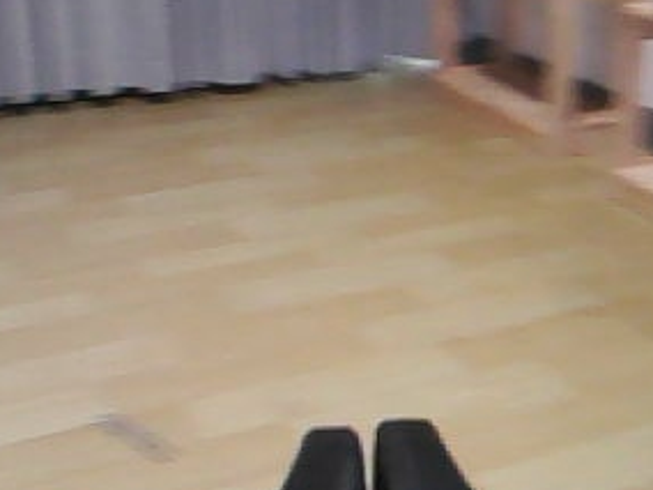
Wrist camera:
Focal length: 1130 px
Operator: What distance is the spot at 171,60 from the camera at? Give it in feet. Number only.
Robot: 10.5
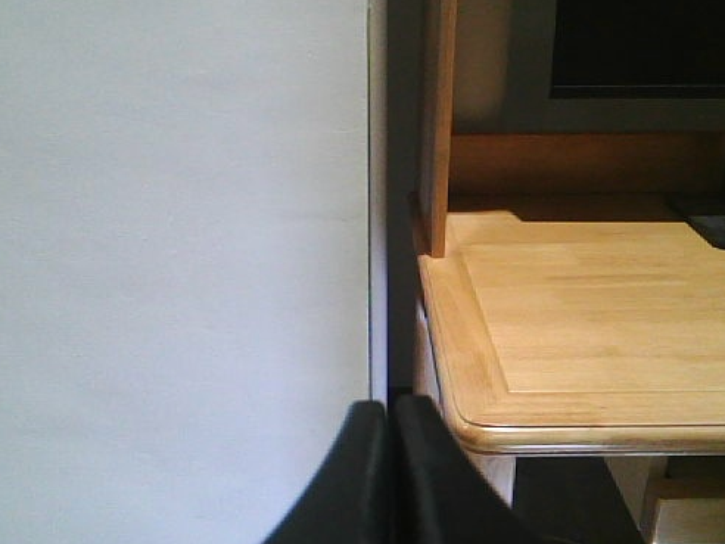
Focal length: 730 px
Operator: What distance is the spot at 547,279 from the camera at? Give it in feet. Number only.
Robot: 2.3
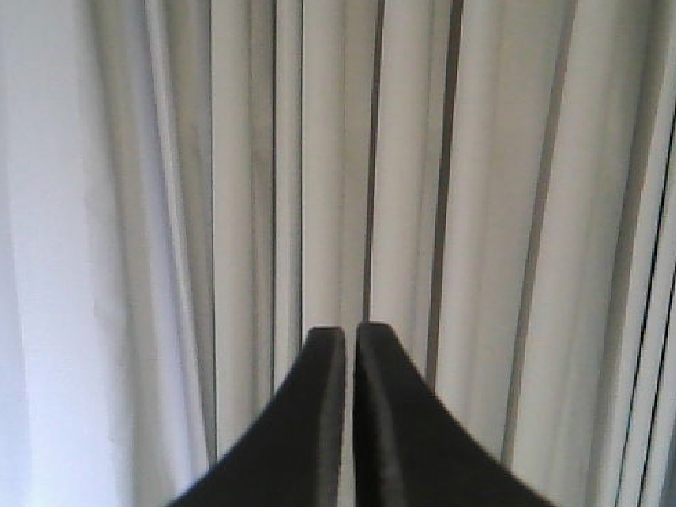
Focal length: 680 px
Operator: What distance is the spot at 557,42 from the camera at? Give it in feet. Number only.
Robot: 3.2
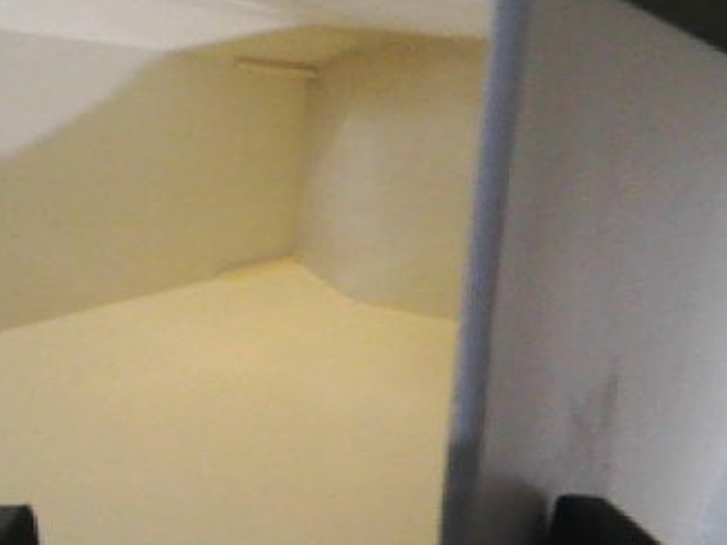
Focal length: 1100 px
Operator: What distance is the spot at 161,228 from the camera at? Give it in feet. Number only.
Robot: 1.7
